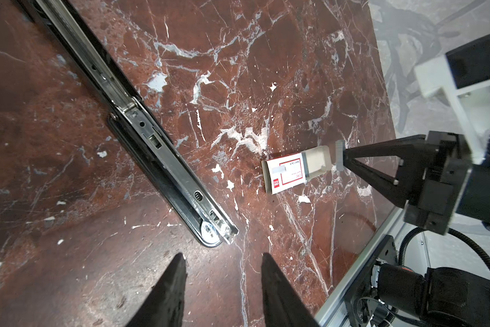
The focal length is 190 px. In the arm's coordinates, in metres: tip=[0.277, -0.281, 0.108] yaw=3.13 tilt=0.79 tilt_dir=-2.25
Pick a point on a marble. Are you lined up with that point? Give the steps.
Marble: at (251, 65)
Where the gripper would land if lowered vertically: (163, 226)
Gap right in the picture ≈ 0.103 m
Gap up in the picture ≈ 0.177 m
Picture right, in the arm's axes = (cos(yaw), sin(yaw)) = (cos(3.13), sin(3.13)) = (-1.000, 0.012)
Picture up, in the arm's axes = (-sin(yaw), cos(yaw)) = (-0.012, -1.000)
Move = gap right × picture right + gap up × picture up = 0.103 × (-1.000, 0.012) + 0.177 × (-0.012, -1.000) = (-0.105, -0.176) m
Goal = tip + move = (0.277, -0.281) + (-0.105, -0.176) = (0.172, -0.457) m
Distance to move = √((-0.105)² + (-0.176)²) = 0.205 m
Lined up (within 0.02 m)? 0.205 ≥ 0.02, so no
